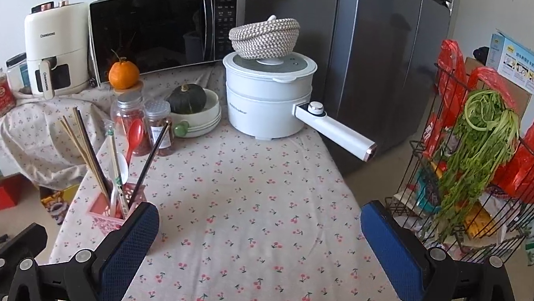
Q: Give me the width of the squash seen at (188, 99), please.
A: 4 inches
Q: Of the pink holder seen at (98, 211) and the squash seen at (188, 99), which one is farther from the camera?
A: the squash
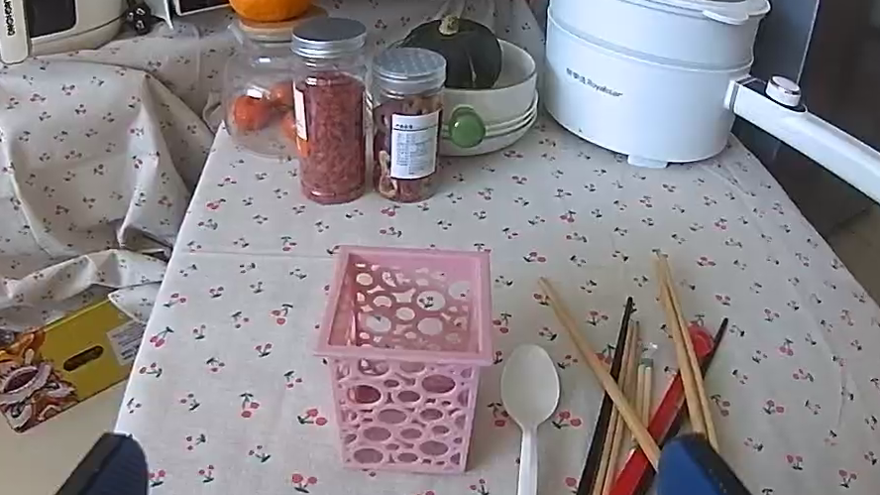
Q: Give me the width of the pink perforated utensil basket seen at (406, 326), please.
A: 3 inches
